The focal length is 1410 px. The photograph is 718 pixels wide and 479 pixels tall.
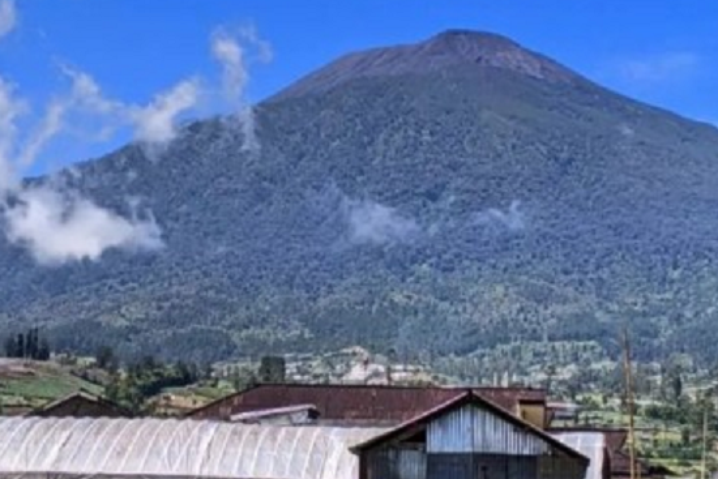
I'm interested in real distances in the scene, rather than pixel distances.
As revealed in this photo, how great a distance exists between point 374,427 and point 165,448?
6.68m

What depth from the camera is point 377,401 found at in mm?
60837

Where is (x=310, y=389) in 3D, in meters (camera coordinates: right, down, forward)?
(-2.13, 6.54, 61.47)

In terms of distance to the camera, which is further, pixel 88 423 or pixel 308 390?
pixel 308 390

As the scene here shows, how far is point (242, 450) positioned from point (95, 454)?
3.89 metres

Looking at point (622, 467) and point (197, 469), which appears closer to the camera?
point (197, 469)

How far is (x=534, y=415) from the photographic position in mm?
46761

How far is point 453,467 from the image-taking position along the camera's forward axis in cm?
3468

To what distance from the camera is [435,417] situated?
114 feet

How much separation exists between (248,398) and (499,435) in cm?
2690

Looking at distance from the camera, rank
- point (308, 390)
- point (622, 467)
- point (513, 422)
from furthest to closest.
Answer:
point (308, 390), point (622, 467), point (513, 422)

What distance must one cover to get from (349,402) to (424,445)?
2572 centimetres

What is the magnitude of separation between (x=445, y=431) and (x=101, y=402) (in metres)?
24.4

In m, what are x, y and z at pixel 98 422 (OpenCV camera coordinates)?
(-7.26, 5.10, 39.13)

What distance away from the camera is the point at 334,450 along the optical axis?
3792cm

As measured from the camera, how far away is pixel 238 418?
55060 mm

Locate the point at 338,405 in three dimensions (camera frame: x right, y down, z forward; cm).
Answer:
(-87, 713, 6069)

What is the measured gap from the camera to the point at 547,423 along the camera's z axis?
2002 inches

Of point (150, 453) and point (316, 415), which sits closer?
point (150, 453)

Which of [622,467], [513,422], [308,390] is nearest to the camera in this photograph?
[513,422]

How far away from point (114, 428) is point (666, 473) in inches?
1342

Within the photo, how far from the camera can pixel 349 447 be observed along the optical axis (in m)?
37.1

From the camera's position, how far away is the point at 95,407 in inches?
2188
